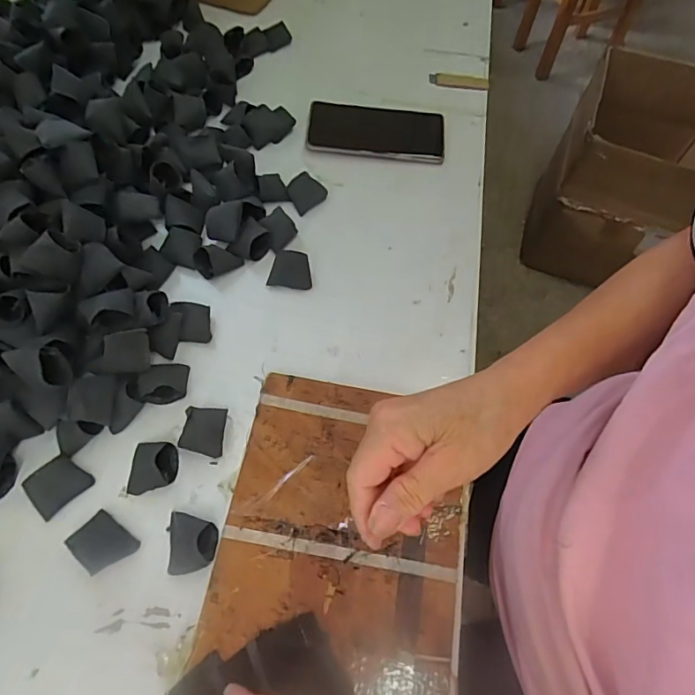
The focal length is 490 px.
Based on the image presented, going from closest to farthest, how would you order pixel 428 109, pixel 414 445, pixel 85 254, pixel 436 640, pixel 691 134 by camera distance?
pixel 414 445, pixel 436 640, pixel 85 254, pixel 428 109, pixel 691 134

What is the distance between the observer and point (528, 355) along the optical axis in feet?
0.921

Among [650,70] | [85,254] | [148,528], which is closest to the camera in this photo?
[148,528]

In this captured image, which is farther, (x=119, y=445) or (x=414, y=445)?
(x=119, y=445)

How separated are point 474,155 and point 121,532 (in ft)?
1.722

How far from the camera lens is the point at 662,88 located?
1.213 metres

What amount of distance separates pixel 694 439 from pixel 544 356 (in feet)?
0.265

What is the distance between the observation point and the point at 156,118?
541mm

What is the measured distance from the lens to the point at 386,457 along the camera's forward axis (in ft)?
0.843

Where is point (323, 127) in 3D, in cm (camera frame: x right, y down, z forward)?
(-2.9, -26.7, 59.4)

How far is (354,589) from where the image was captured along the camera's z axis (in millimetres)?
357

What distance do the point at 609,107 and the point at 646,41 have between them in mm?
1107

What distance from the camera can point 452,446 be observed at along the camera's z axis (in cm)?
25.0

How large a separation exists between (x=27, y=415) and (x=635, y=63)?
1.410 m

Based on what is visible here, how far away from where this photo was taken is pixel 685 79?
1.189 meters

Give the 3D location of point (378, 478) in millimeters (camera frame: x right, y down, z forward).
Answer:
(17, 70, 261)

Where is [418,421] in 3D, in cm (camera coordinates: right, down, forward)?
(3.7, 3.8, 25.2)

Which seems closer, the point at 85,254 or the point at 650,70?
the point at 85,254

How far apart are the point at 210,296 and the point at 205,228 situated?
7.4 centimetres

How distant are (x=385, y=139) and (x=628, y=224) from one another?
0.876m

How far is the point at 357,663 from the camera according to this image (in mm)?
336

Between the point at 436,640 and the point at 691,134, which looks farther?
the point at 691,134

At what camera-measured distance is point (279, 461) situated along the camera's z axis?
15.62 inches
